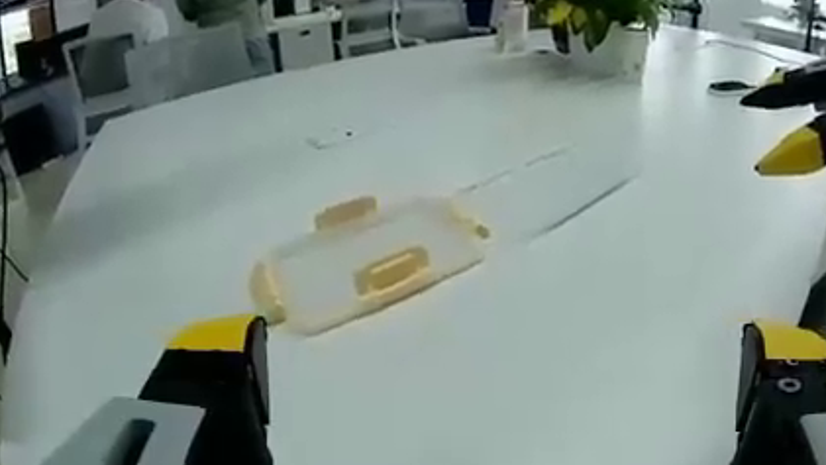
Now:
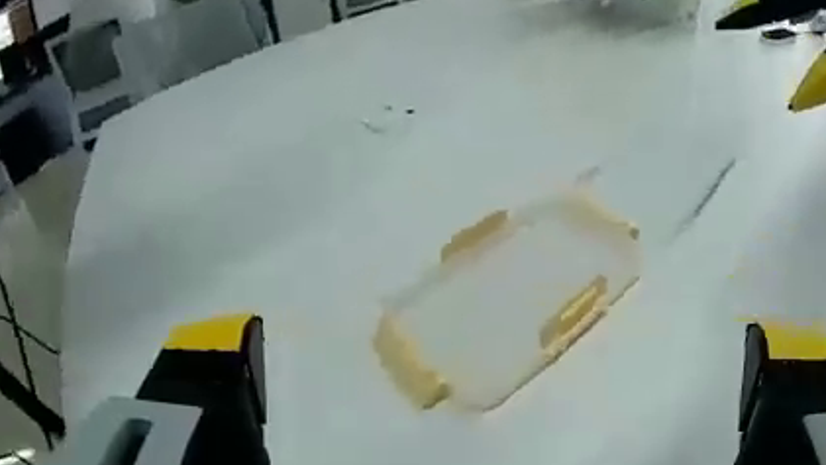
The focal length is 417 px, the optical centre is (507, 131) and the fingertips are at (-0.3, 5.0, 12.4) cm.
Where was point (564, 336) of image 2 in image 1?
[382, 290]
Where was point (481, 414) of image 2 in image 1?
[305, 337]
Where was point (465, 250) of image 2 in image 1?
[339, 225]
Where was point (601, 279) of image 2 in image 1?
[420, 250]
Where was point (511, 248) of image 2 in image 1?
[377, 231]
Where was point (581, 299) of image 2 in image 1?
[393, 261]
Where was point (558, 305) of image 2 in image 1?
[371, 262]
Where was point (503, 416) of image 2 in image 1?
[325, 342]
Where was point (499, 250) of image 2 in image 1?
[367, 231]
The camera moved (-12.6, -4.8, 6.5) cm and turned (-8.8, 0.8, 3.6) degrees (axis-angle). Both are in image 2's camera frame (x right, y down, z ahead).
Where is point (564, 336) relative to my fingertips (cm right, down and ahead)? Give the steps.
In image 1: (382, 290)
Lens distortion: too large to triangulate
Depth by eye ≈ 23.1 cm
Right of the camera ≈ 3.4 cm
Down from the camera ≈ 12.5 cm
Offset = (right, down, depth) - fingertips = (3.4, 12.5, 23.1) - (-0.3, 5.0, 12.4) = (3.7, 7.5, 10.7) cm
Would the fingertips close on that exact spot? no
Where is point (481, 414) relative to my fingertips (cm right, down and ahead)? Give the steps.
In image 1: (305, 337)
Lens distortion: too large to triangulate
Depth by eye ≈ 19.9 cm
Right of the camera ≈ -1.5 cm
Down from the camera ≈ 16.3 cm
Offset = (right, down, depth) - fingertips = (-1.5, 16.3, 19.9) - (-0.3, 5.0, 12.4) = (-1.2, 11.3, 7.5) cm
Would the fingertips close on that exact spot? no
